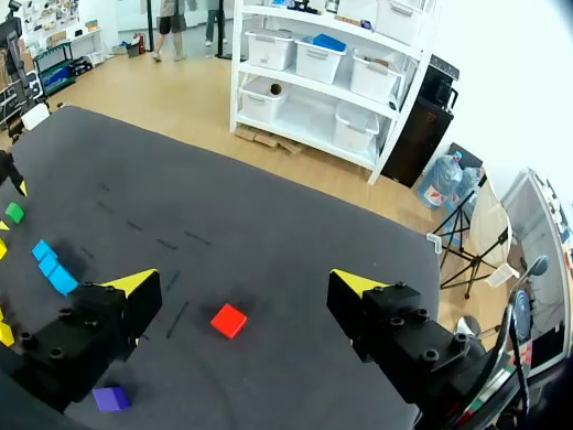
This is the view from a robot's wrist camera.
how far apart point column 206, row 329 and point column 314, row 73
(Unit: inches) Number only. 53.5
how far apart point column 164, row 208 and point column 317, row 380
(Unit: inches) Number only. 13.4
how far apart point column 139, row 233 and point column 302, row 19
(Unit: inches) Number only. 52.3
